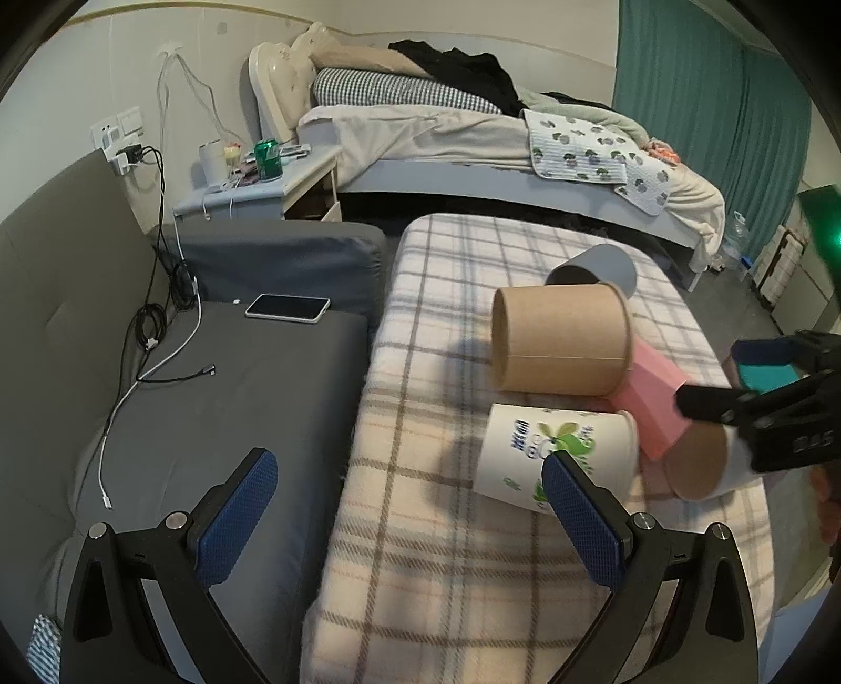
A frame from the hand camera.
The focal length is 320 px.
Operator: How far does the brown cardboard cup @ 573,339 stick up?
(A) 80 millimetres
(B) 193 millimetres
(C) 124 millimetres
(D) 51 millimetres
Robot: (A) 80 millimetres
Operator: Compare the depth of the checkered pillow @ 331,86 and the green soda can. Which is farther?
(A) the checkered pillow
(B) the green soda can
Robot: (A) the checkered pillow
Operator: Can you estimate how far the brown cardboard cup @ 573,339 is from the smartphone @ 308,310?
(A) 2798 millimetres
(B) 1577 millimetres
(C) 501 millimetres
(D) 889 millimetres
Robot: (C) 501 millimetres
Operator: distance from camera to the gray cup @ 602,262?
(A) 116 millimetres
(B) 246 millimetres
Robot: (B) 246 millimetres
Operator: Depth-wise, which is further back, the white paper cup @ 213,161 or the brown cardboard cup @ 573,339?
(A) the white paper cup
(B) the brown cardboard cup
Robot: (A) the white paper cup
